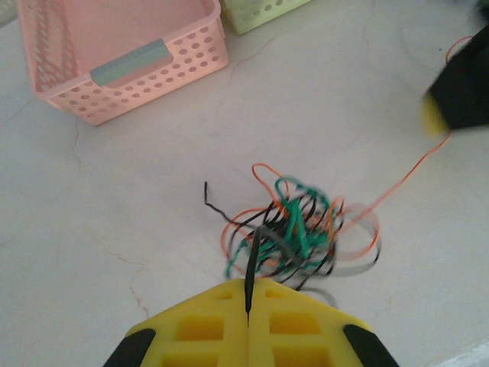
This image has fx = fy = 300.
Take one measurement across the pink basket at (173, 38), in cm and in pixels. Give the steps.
True size ≈ 21.2 cm
Edge pixels: (27, 62), (227, 62)
Apparent size = 227 - 27 = 200 px
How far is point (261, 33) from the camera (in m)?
0.37
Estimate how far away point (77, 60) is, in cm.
41.1
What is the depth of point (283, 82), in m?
0.35
